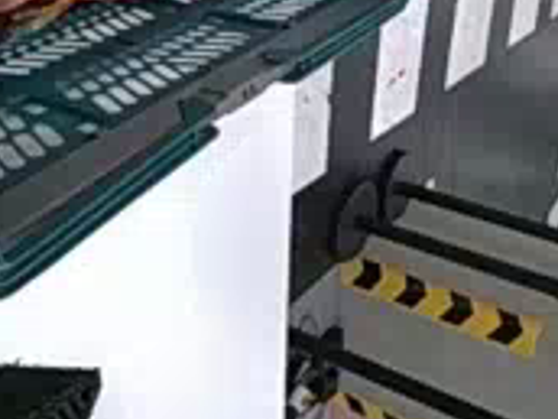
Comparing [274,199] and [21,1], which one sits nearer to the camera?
[21,1]

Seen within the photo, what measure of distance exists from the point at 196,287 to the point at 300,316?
2.048 m

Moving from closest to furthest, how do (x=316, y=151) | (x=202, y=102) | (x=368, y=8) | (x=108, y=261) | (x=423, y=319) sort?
(x=202, y=102) < (x=368, y=8) < (x=108, y=261) < (x=316, y=151) < (x=423, y=319)

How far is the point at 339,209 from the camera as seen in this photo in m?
2.623

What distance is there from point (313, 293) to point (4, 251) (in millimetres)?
2473

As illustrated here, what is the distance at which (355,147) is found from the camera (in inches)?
101.74

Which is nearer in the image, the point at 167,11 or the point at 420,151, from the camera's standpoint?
the point at 167,11

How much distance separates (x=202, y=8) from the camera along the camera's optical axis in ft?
1.280

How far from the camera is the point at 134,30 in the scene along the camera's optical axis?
0.365m

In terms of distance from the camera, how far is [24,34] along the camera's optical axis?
33.3 cm

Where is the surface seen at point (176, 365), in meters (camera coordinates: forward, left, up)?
(0.620, 0.083, -0.130)

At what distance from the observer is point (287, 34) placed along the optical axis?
353mm

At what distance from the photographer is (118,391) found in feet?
1.860

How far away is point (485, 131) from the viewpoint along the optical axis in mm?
4007

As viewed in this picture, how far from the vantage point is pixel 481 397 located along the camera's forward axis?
104.21 inches

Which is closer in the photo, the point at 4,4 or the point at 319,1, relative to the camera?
the point at 4,4

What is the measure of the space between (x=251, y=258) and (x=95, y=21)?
0.329m

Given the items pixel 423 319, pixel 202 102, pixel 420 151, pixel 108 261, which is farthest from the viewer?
pixel 420 151

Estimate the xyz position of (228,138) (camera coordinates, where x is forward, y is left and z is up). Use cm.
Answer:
(57.8, 3.9, 5.9)

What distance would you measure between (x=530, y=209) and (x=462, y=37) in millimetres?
3317

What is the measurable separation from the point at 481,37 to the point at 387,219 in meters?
1.157

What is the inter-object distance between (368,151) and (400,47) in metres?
0.420

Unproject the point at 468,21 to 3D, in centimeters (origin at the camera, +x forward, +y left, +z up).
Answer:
(320.0, -90.0, 89.2)
